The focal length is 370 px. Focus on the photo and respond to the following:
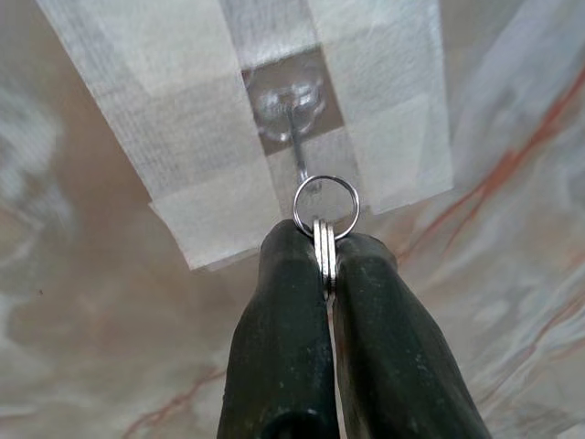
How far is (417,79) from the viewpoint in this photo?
111 mm

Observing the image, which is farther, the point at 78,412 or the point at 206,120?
the point at 78,412

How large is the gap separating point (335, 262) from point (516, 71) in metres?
0.092

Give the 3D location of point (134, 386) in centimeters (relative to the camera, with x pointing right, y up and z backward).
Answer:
(-6.7, -7.2, -15.2)

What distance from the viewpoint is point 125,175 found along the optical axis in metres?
0.101

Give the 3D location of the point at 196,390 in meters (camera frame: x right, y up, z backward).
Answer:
(-0.045, -0.081, -0.169)

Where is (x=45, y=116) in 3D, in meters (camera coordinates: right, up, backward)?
(-0.059, 0.024, -0.087)

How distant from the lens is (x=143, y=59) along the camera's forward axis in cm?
8.5

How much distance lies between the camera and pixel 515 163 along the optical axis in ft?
0.488

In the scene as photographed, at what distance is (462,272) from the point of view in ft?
0.604

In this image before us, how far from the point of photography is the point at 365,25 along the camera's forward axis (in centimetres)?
9.7

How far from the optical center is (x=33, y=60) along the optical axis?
79 millimetres

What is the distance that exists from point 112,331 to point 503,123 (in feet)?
0.529

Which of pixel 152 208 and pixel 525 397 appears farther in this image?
pixel 525 397

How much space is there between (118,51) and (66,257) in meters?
0.063

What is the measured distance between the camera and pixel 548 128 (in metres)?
0.143

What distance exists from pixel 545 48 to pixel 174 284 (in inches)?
5.85

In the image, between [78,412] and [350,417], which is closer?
[350,417]

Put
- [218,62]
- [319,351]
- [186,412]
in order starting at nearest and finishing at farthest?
1. [319,351]
2. [218,62]
3. [186,412]

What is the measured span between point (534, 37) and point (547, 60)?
13mm

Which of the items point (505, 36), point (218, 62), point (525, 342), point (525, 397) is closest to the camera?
point (218, 62)

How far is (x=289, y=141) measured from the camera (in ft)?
0.359

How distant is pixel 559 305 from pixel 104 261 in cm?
29.0
